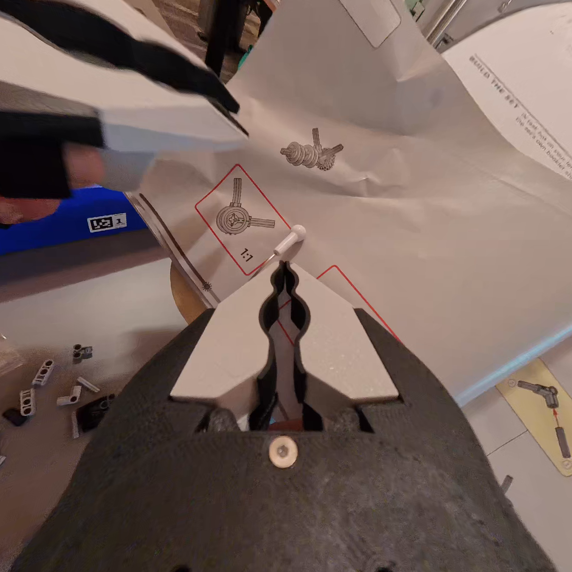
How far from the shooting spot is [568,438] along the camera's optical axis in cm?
13.0

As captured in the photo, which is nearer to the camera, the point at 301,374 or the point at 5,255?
the point at 301,374

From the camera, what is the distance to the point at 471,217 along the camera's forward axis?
0.127m

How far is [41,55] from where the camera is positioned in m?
0.075

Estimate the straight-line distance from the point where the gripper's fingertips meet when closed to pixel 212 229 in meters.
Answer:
0.056

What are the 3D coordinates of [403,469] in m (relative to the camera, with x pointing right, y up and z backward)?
(0.023, -0.036, -0.047)

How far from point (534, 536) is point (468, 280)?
5.74 inches

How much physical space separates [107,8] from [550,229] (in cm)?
21.6

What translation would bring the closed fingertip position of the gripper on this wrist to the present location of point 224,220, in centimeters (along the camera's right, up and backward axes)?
(-4.2, 2.9, -0.9)

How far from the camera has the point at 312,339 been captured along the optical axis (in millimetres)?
81

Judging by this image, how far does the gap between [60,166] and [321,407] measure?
0.129 m

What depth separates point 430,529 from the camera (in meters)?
0.040

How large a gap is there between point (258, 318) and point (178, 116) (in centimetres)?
8.8

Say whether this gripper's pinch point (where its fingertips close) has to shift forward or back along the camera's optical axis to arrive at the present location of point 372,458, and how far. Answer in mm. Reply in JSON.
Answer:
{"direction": "back", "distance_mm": 104}

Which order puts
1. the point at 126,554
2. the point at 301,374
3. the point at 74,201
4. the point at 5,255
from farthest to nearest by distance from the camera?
1. the point at 5,255
2. the point at 74,201
3. the point at 301,374
4. the point at 126,554

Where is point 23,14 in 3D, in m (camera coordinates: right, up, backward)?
(-0.092, 0.095, -0.084)

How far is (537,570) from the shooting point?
39mm

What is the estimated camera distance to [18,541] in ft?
0.610

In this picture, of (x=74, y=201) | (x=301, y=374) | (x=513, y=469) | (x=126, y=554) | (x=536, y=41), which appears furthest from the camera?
(x=74, y=201)

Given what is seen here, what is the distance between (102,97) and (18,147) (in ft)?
0.108

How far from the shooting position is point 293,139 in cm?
15.5

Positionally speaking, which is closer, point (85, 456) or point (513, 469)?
point (85, 456)

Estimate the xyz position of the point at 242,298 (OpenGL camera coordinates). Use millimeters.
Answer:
(-18, -5, -100)

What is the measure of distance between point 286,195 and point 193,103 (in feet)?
0.231

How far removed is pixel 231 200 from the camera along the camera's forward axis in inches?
6.39

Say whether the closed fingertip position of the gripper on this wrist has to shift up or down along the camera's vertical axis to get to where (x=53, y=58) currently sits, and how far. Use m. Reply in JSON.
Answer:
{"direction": "up", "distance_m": 0.057}

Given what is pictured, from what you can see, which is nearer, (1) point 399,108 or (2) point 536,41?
(1) point 399,108
